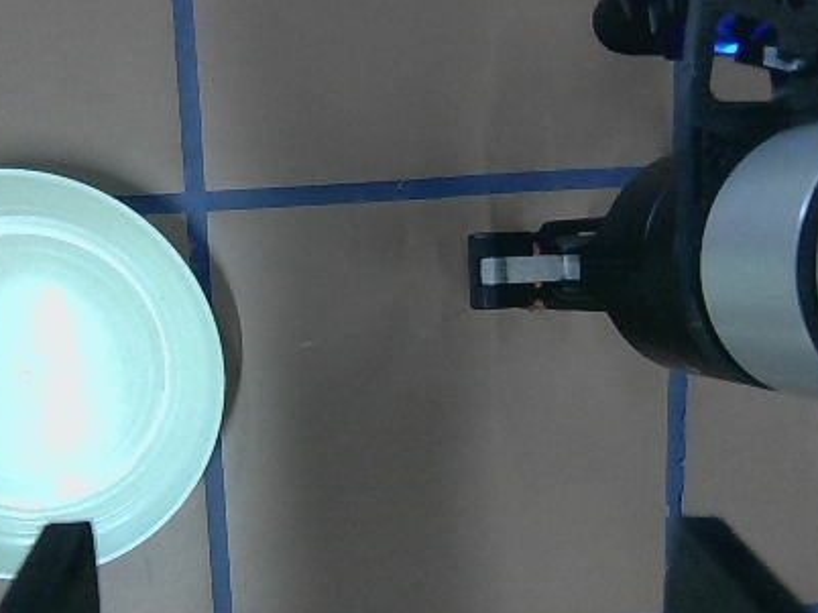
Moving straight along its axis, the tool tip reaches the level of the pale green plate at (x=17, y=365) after 30 centimeters.
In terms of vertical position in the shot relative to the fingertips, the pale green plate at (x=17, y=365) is further up.
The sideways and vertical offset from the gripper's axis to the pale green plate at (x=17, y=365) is 16 centimeters to the left and 5 centimeters down.
